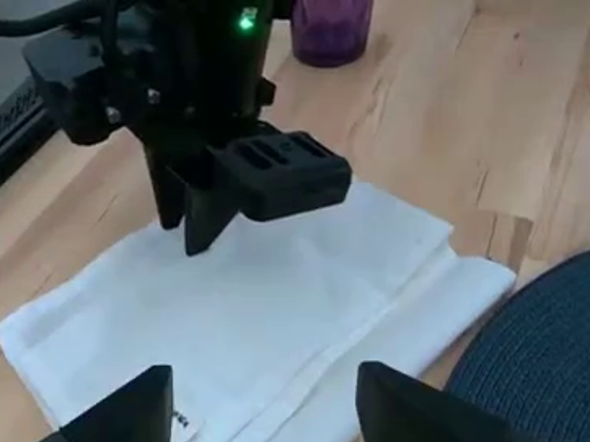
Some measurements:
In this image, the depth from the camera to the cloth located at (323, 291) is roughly 30.6 cm.
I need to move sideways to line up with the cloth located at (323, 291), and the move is 5.0 cm to the right.
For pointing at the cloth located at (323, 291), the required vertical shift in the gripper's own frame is down.
